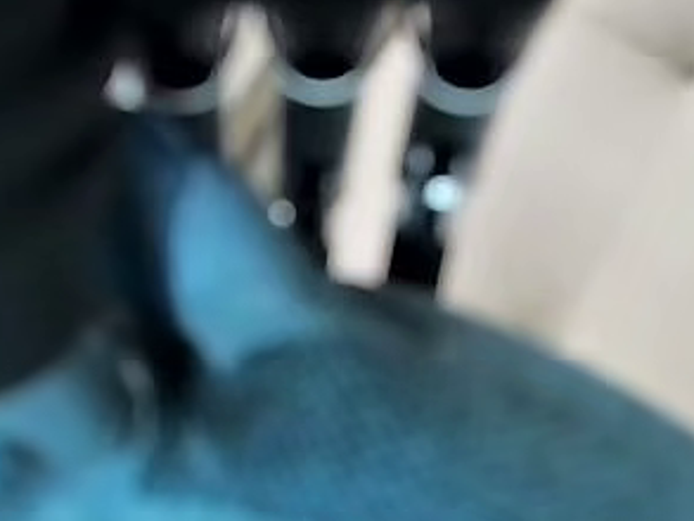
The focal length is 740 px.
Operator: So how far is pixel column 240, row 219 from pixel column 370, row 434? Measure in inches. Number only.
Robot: 1.3
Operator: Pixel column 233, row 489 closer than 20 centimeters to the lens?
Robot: Yes.
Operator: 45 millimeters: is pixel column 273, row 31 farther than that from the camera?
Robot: Yes.
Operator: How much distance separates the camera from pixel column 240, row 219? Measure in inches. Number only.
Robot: 3.8
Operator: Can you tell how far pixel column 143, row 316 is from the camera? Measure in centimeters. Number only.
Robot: 9.4
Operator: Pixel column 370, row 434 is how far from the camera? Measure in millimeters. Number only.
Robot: 90
